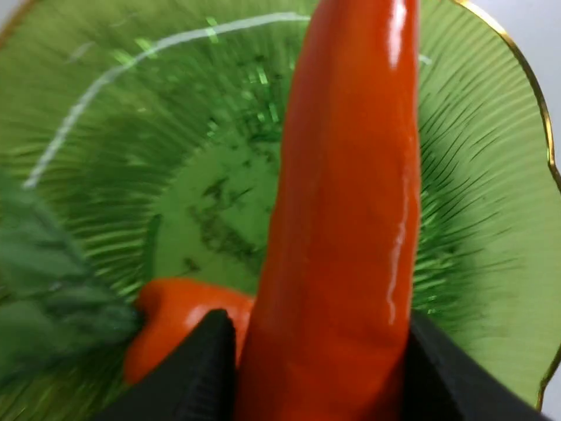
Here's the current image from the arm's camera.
When you look at this photo, can you tell me which of the two, the carrot located at (347, 205) or pixel (431, 134), is positioned farther away from the camera that took it?
That's pixel (431, 134).
What is the Euclidean distance between pixel (431, 134) and the green plate located at (482, 205)? (Unit: centimetres)
About 4.1 cm, straight-line.
How far away does the green plate located at (482, 205) sit from the point where this was shot? (Unit: centimetres)
Its depth is about 24.4 cm.
Looking at this photo, what's the depth of pixel (395, 109)? (Unit: centimetres)
That's 9.8 cm.
Along the viewing direction, how far away is pixel (215, 364)? (Unit: centimetres)
About 9.5 cm.
